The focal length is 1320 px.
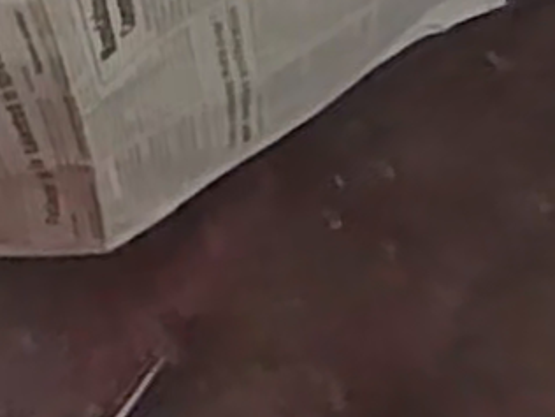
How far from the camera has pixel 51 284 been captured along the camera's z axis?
0.90m

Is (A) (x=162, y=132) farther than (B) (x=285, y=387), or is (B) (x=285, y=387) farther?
(B) (x=285, y=387)

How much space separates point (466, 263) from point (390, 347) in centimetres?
8.0

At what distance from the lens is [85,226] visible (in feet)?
2.19

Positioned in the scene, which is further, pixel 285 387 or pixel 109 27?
pixel 285 387

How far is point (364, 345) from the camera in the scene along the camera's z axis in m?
0.89

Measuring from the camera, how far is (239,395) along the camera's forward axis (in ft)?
2.90

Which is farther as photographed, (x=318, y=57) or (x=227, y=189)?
(x=227, y=189)

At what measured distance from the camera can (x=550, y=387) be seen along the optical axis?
0.89 meters

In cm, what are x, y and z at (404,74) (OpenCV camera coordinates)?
(9.1, -9.5, 93.7)

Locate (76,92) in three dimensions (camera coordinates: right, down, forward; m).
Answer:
(-0.086, -0.049, 0.559)

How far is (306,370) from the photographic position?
888mm

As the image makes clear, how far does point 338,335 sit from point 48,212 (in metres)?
0.29

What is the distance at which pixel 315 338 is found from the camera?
0.89 m

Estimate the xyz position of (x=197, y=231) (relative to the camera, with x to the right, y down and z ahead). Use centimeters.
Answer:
(-5.5, 1.6, 90.8)

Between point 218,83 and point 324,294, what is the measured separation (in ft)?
0.96

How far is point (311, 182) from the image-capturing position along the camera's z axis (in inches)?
36.31

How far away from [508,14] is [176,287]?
12.20 inches

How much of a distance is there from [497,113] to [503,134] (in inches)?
0.62

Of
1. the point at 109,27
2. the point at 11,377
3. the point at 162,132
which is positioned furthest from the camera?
the point at 11,377

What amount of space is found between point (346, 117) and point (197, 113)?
0.30 meters

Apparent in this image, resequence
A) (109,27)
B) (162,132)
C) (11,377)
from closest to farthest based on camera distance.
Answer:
(109,27) → (162,132) → (11,377)

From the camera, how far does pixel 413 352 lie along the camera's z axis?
35.12 inches
